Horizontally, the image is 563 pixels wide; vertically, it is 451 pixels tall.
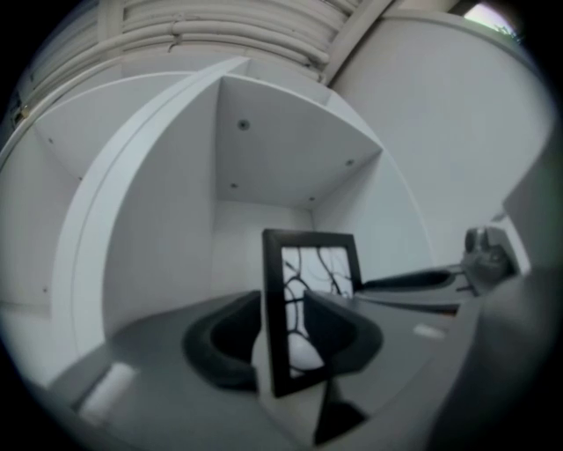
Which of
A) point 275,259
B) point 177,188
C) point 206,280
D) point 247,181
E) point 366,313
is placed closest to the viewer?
point 366,313

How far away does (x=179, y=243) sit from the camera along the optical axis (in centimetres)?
8.2

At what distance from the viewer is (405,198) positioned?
15.0 centimetres

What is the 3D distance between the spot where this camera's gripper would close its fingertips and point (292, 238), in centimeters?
4.3

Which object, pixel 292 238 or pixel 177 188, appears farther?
pixel 292 238

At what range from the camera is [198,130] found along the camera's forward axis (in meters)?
0.083

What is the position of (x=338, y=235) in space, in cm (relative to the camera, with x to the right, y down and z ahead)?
(6.3, 1.1, 14.3)

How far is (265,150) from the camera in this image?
0.593 feet

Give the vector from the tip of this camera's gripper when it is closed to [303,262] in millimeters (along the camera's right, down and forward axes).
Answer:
(11, -20, 9)

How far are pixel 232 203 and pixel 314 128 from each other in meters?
0.227

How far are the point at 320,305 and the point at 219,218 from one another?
10.32 inches

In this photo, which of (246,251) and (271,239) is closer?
(271,239)

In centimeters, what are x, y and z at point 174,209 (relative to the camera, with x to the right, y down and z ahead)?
(-6.8, -1.0, 7.0)

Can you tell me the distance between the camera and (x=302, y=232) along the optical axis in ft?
0.414

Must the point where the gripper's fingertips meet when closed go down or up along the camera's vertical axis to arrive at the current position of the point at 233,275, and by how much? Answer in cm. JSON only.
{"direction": "down", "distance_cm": 4.3}

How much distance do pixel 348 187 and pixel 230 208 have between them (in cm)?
25.9

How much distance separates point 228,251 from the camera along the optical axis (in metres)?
0.253

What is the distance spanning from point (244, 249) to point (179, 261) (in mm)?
187

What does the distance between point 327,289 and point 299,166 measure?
19.2 cm

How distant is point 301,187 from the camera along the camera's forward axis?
0.891 ft

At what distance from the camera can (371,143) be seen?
16.9 centimetres

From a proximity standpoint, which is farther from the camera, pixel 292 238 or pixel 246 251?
pixel 246 251

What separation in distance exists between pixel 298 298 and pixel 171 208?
115 mm

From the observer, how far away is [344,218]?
0.261 meters

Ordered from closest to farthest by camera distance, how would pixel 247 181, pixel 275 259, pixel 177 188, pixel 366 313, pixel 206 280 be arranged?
pixel 366 313, pixel 177 188, pixel 275 259, pixel 206 280, pixel 247 181

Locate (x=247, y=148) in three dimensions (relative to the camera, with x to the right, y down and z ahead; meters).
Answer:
(-0.051, -0.113, 0.174)

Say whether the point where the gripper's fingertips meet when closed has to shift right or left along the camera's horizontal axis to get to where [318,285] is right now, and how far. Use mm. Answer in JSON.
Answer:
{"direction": "right", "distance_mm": 25}
